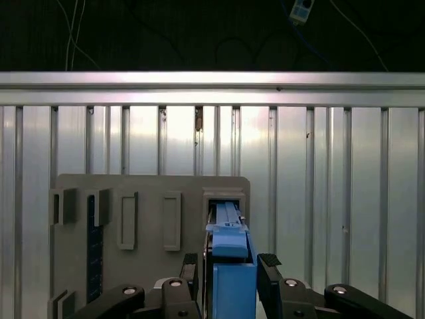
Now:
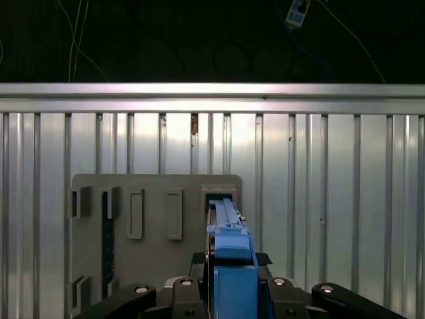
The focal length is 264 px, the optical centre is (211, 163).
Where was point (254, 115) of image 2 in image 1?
[266, 108]
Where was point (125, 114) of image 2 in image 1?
[119, 107]
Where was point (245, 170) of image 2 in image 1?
[257, 172]
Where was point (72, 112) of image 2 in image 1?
[59, 105]
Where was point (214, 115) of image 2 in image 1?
[222, 108]
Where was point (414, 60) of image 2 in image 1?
[424, 56]
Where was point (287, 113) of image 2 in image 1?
[304, 106]
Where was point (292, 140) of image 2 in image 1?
[310, 137]
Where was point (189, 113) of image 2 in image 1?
[193, 106]
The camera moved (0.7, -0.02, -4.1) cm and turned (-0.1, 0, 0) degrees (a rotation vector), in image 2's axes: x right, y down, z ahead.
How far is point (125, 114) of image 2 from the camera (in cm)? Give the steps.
In image 1: (119, 107)
Lens distortion: small
With the camera's turn undone = (119, 107) rotated by (0.1, 0, 0) degrees = (119, 107)
Parallax in y = 107 − 114 = -7 px, too small to triangulate
Depth by eye ≈ 32.7 cm
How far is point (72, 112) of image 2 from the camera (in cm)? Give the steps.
In image 1: (59, 105)
Lens distortion: small
With the camera's turn undone = (59, 105) rotated by (0.1, 0, 0) degrees = (59, 105)
Parallax in x = 59 − 72 = -13 px
Pixels from centre = 59 − 211 = -152 px
Depth = (focal length × move right − pixels from centre × move ahead) ÷ parallax = (264 × 0.7 − (-152) × (-4.1)) ÷ (-13) = (184.8 − 623.2) ÷ (-13) = -438.4 ÷ (-13) = 33.7 cm
